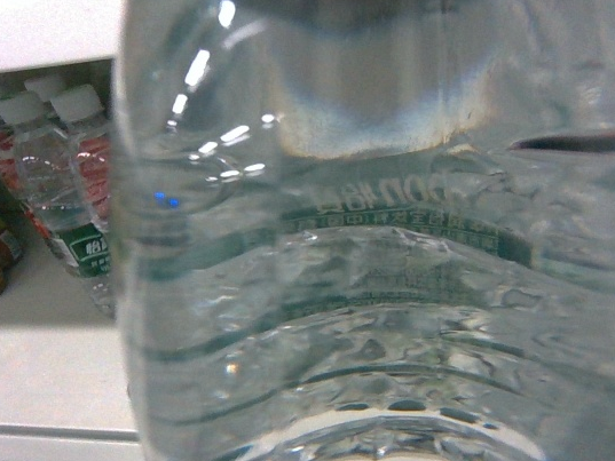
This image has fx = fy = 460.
Between the point at column 100, row 310 and the point at column 102, row 148, the nearer to the camera turns out to be the point at column 102, row 148.
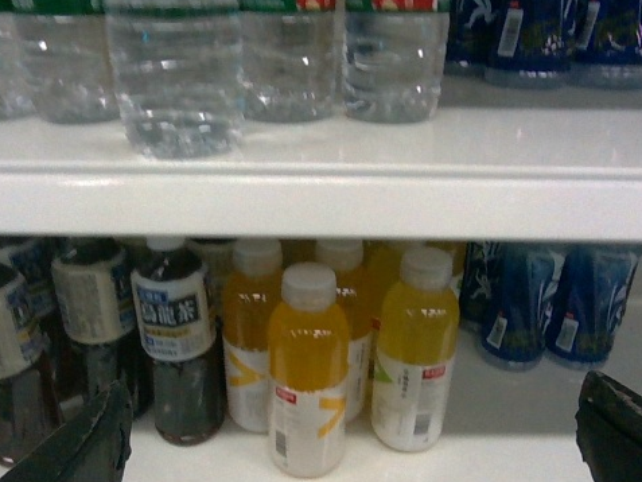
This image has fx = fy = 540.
Between the point at column 545, row 261 and the others at column 392, row 39, the nearer to the camera turns out to be the others at column 392, row 39.
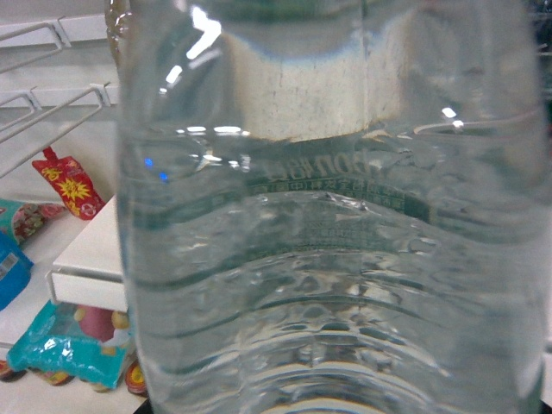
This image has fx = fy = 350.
Between the point at column 107, row 341 and the point at column 15, row 216, the nearer to the camera turns out to be the point at column 107, row 341.
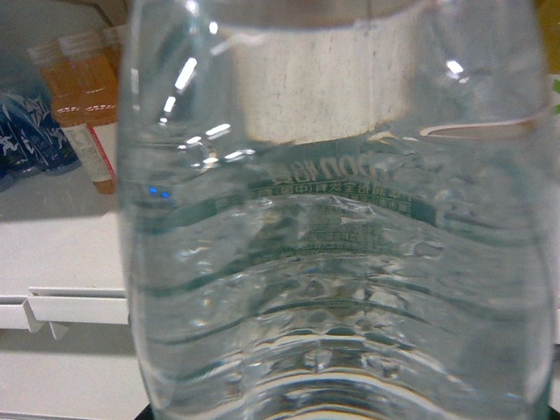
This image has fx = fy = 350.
Between the point at column 113, row 313 and the point at column 48, row 257, the nearer to the camera turns out to be the point at column 113, row 313.
